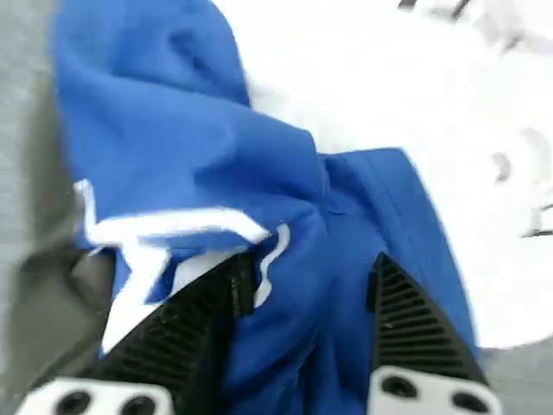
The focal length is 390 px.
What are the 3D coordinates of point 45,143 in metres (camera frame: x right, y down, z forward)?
(-0.088, -0.024, 0.157)

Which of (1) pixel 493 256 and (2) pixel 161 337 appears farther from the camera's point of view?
(1) pixel 493 256

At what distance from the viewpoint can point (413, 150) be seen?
0.550ft

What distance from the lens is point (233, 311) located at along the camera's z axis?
0.119m

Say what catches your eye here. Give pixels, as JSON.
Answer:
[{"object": "blue shirt", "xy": [174, 130]}]

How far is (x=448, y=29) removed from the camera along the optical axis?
0.158m

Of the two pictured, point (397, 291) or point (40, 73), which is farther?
point (40, 73)

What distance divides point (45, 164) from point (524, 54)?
20.0 centimetres

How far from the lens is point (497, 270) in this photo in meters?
0.177

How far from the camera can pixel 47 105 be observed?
155 mm

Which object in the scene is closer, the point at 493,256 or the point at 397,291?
the point at 397,291

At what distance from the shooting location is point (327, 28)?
156 millimetres

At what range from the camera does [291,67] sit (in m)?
0.158

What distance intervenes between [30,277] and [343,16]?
165 millimetres

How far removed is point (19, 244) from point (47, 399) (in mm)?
112

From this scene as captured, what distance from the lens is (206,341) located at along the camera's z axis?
0.304 ft

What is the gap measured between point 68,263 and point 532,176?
20.0 centimetres

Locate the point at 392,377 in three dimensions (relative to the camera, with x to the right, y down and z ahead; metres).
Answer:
(0.024, 0.033, 0.075)
